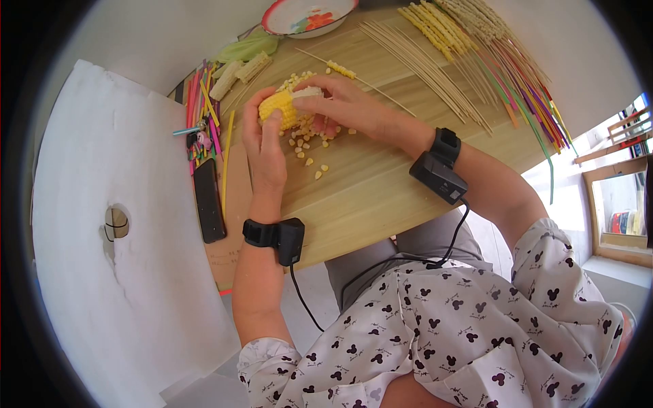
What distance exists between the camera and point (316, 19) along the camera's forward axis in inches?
13.12

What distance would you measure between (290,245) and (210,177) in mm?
227

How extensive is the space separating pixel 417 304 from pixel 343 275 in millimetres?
264

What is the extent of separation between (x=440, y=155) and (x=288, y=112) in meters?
0.196

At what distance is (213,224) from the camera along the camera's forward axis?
0.340 meters

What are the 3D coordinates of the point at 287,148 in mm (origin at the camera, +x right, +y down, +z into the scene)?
(-94, -90, 335)

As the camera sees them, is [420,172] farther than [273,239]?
No

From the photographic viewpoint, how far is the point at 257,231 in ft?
0.888

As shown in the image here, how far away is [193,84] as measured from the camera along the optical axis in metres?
0.378

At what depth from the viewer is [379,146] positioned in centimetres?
30.6

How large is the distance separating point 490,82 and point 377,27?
24.7 cm

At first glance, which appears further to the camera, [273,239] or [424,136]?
[273,239]

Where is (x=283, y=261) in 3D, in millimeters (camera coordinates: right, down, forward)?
(-87, 86, 288)

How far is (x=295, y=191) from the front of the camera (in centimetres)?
32.9

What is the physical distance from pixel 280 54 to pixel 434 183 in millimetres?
400

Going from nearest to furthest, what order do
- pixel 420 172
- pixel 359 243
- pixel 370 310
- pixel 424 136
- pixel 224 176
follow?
pixel 420 172 < pixel 424 136 < pixel 370 310 < pixel 359 243 < pixel 224 176

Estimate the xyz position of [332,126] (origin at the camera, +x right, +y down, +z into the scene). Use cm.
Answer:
(-1.6, -10.8, 28.6)

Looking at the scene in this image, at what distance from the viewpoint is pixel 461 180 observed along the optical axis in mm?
212

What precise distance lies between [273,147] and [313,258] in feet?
0.621

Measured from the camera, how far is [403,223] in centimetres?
29.9

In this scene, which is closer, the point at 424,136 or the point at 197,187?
the point at 424,136

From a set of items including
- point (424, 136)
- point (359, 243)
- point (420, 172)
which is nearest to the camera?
point (420, 172)

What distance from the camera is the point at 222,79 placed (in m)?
0.341
